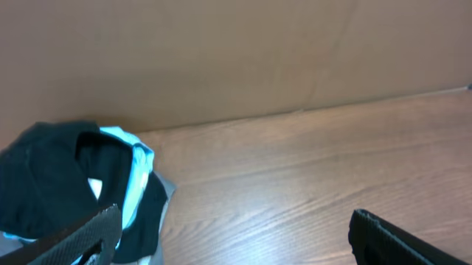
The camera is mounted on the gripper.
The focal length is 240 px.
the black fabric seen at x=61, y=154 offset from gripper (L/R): 25 cm left
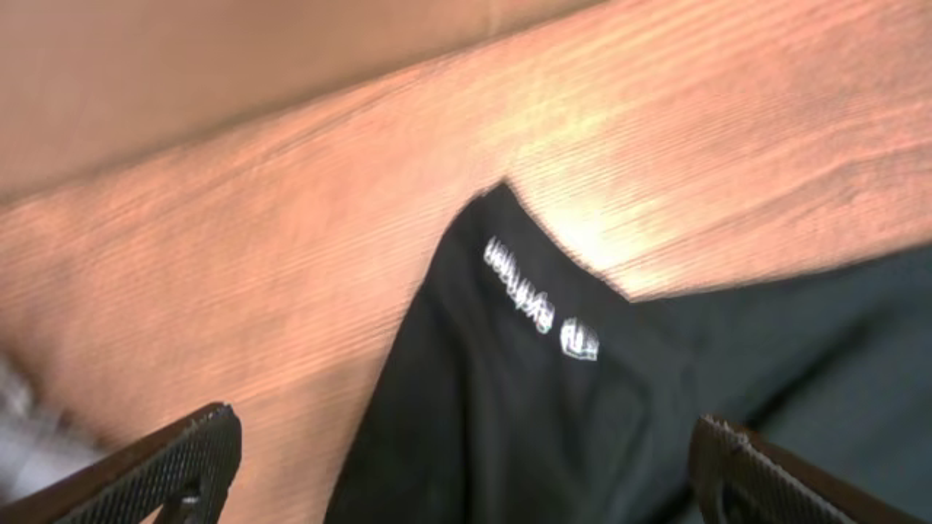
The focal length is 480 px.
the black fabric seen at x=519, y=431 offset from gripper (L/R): 3 cm right
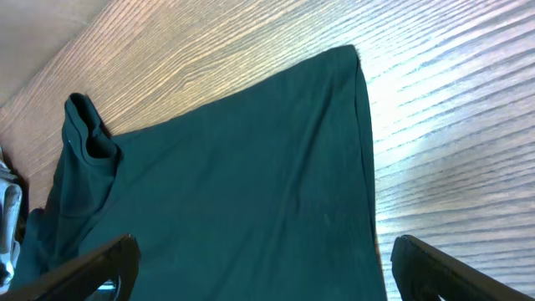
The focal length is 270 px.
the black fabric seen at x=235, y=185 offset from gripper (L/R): 3 cm left
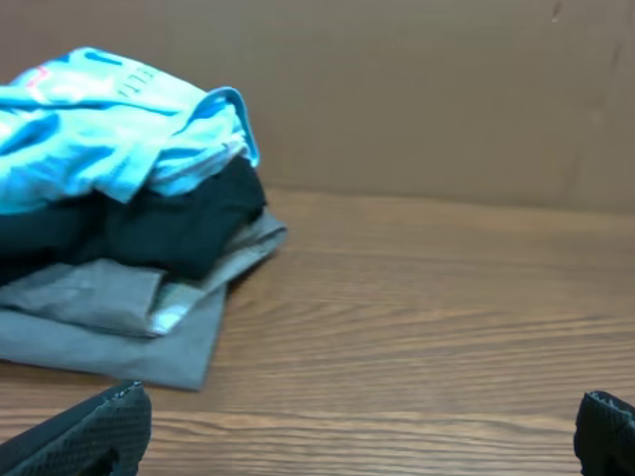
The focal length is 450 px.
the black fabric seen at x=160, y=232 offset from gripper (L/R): 14 cm left
